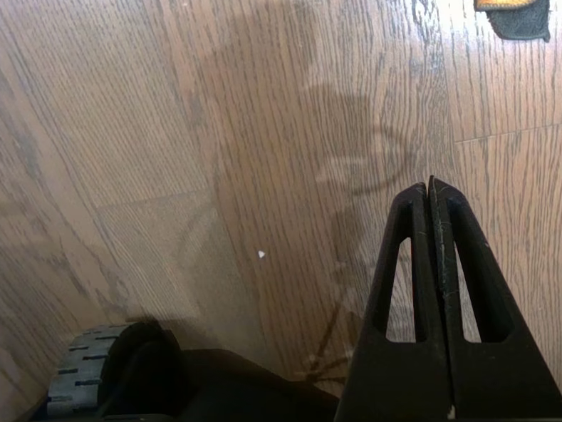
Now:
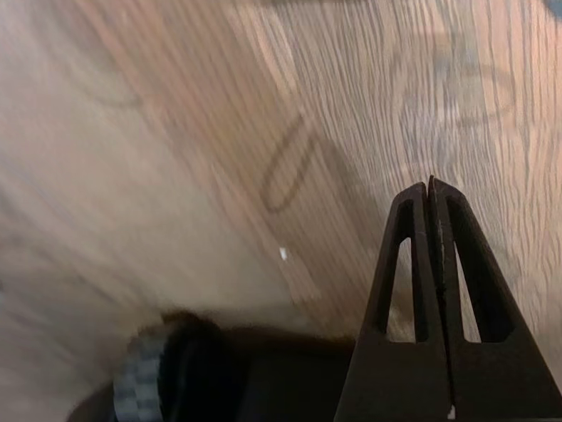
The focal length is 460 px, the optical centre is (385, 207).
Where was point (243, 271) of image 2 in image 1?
[219, 271]
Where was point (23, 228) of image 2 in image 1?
[34, 192]
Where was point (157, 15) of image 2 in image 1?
[209, 5]
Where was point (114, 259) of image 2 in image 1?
[103, 239]
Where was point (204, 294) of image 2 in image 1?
[176, 297]
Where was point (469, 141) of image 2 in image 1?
[436, 146]
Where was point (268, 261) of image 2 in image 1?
[246, 263]
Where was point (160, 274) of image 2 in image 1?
[140, 265]
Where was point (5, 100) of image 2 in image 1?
[72, 60]
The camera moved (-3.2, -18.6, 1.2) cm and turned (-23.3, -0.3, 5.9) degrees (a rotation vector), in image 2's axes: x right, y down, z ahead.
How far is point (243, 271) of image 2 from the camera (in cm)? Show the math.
Match in image 1: (219, 271)
Lens distortion: small
With the camera's turn undone = (219, 271) rotated by (23.3, 0.3, -5.9) degrees = (216, 98)
Shift in y = 98 - 271 = -173 px
Pixels from centre = 98 - 207 = -109 px
Depth = (focal length · move down - pixels from centre · move ahead) / shift = (460 · (-18.6) - (-109) · 1.2) / (-173) = (-8556 - (-130.8)) / (-173) = -8425.2 / (-173) = 48.7 cm
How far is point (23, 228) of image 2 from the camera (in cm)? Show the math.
Match in image 1: (34, 192)
Lens distortion: small
With the camera's turn undone = (34, 192) rotated by (23.3, 0.3, -5.9) degrees = (-2, 33)
Shift in y = 33 - 228 = -195 px
Pixels from centre = 33 - 207 = -174 px
Depth = (focal length · move down - pixels from centre · move ahead) / shift = (460 · (-18.6) - (-174) · 1.2) / (-195) = (-8556 - (-208.8)) / (-195) = -8347.2 / (-195) = 42.8 cm
